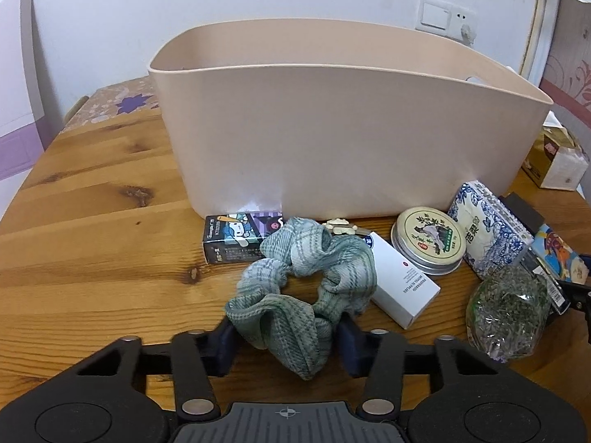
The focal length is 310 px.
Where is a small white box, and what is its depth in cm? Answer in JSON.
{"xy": [404, 293], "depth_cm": 16.7}
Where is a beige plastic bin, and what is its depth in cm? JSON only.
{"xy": [306, 118], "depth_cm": 14.5}
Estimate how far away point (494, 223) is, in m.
0.170
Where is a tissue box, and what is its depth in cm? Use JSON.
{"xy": [497, 240], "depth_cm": 16.8}
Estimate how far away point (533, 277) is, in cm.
15.4
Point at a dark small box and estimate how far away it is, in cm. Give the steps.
Location: (233, 238)
Edge pixels: (241, 212), (244, 262)
Size in pixels = √((244 - 241)² + (262 - 212)²) = 50 px
Real size ≈ 3.2 cm
Distance = focal length · real size / size in pixels = 310 · 3.2 / 50 = 19.8 cm
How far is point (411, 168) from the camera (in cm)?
17.8
